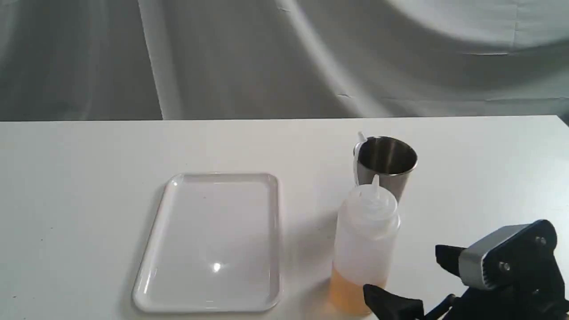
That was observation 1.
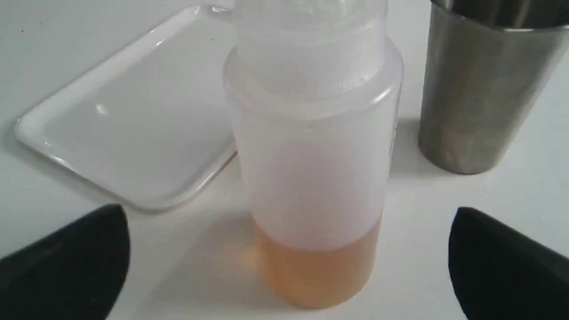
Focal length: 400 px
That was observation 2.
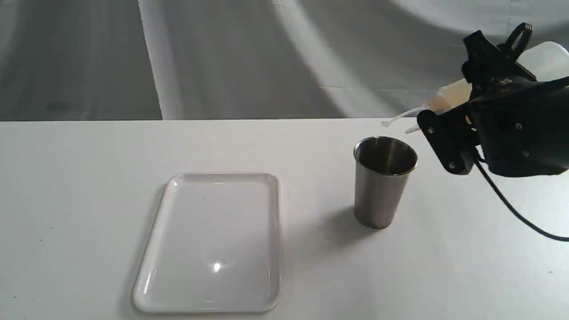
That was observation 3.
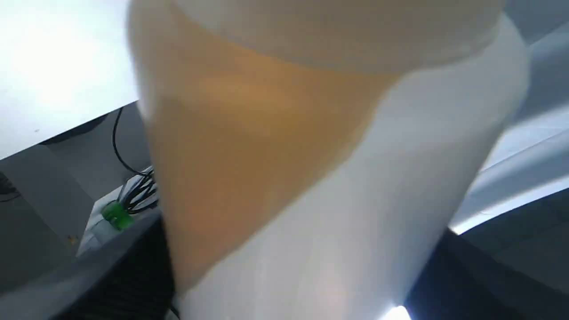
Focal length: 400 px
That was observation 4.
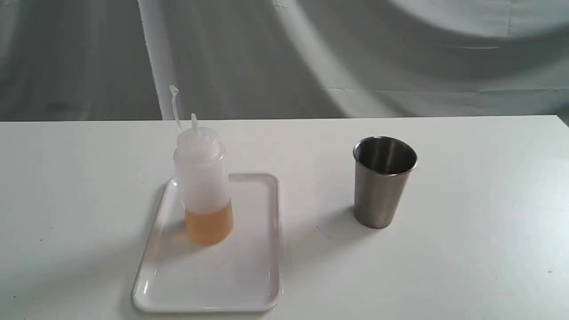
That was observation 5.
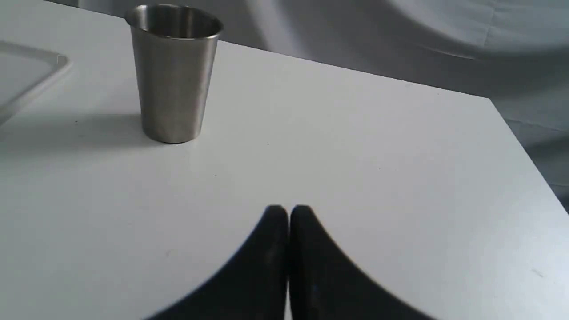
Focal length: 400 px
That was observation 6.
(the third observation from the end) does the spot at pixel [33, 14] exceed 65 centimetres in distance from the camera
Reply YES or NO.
NO
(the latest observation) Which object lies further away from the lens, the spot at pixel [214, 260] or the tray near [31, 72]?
The tray near [31, 72]
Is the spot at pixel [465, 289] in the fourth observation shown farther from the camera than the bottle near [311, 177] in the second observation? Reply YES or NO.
NO
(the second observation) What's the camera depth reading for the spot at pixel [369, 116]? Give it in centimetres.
Around 14.2 centimetres
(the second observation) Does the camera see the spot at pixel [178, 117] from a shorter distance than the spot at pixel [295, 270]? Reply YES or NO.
NO
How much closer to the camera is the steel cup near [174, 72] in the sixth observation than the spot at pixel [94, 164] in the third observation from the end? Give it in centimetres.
134.5 centimetres
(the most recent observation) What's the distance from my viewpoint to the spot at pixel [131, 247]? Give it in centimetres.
Around 30.6 centimetres
